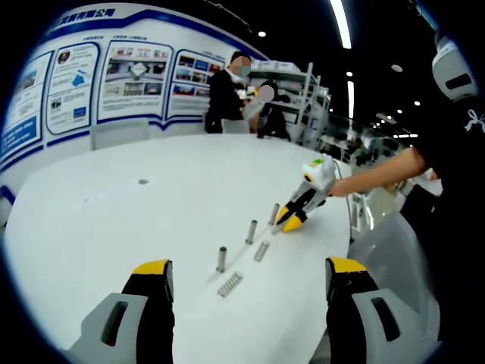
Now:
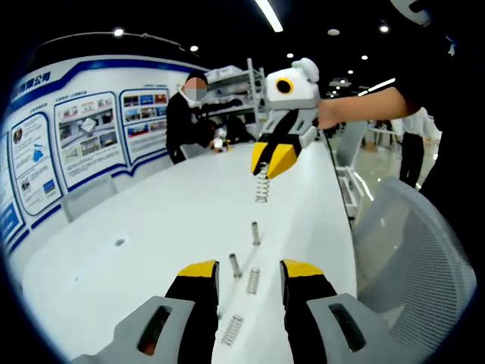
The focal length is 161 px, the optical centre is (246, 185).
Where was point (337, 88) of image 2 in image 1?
[382, 121]
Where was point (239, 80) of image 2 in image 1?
[295, 79]
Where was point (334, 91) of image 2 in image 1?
[378, 123]
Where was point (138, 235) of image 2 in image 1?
[164, 181]
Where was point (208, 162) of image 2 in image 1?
[242, 143]
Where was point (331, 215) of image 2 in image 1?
[337, 227]
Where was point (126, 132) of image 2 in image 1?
[172, 88]
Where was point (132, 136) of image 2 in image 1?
[176, 94]
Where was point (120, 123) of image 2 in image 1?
[169, 78]
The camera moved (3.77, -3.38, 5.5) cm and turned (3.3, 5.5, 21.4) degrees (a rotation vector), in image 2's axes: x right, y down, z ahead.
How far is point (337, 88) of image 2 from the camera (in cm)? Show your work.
Same point in image 1: (382, 121)
Lens distortion: too large to triangulate
Estimated depth ≈ 428.9 cm
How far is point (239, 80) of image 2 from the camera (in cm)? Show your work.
Same point in image 1: (295, 79)
Lens distortion: too large to triangulate
Estimated depth ≈ 230.9 cm
